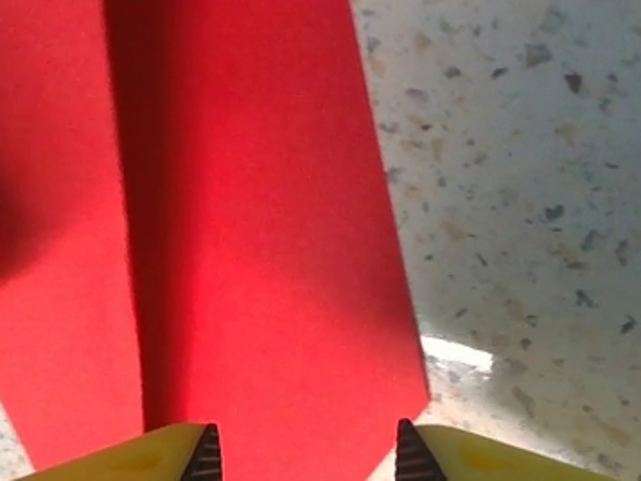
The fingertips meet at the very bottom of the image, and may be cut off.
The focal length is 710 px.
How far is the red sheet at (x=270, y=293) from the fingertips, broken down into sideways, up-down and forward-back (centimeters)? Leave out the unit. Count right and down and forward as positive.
-0.7, -0.3, +3.4
